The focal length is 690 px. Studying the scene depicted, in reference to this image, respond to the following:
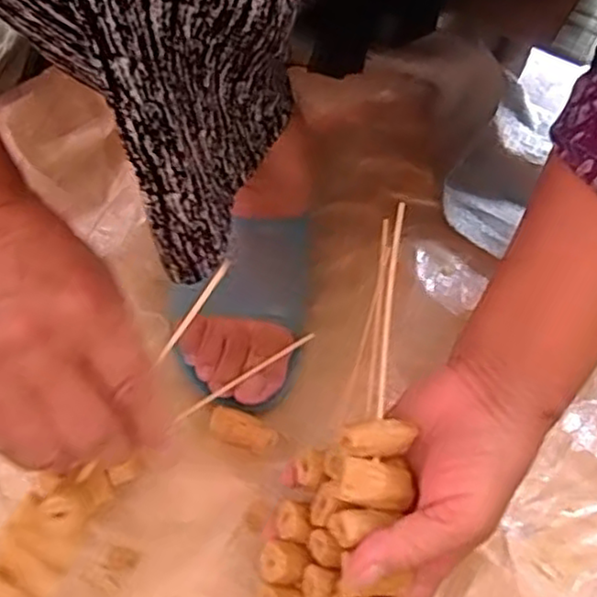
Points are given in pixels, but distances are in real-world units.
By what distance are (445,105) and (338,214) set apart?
0.11 meters

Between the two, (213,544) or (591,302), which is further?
(213,544)

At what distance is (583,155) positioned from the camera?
0.32 meters

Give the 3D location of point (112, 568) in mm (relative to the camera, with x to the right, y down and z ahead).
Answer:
(-108, 156, 406)

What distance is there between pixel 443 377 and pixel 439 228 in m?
0.17

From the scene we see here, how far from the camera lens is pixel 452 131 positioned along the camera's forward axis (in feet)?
1.67

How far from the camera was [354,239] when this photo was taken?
50.0cm

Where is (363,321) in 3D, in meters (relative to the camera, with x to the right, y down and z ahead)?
(0.043, 0.015, 0.456)

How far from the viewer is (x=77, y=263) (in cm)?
28.0

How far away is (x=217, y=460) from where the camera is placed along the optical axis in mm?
437

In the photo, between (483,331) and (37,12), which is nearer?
(37,12)

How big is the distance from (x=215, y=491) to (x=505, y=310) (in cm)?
21.1

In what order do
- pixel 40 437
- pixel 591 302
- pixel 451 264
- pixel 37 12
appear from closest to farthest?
pixel 37 12 → pixel 40 437 → pixel 591 302 → pixel 451 264

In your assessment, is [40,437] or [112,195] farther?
[112,195]

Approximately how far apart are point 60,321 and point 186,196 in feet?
0.28

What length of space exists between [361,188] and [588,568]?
288mm

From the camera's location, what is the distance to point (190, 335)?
44.9 cm

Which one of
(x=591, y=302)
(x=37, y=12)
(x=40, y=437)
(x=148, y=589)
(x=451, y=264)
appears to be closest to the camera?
(x=37, y=12)

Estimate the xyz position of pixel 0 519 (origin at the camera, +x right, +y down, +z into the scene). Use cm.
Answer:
(-17.9, 13.2, 41.5)

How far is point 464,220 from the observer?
50.6 centimetres

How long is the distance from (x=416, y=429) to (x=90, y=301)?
174 mm

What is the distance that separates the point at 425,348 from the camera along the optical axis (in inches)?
19.04

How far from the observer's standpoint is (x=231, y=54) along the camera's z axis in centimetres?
30.5
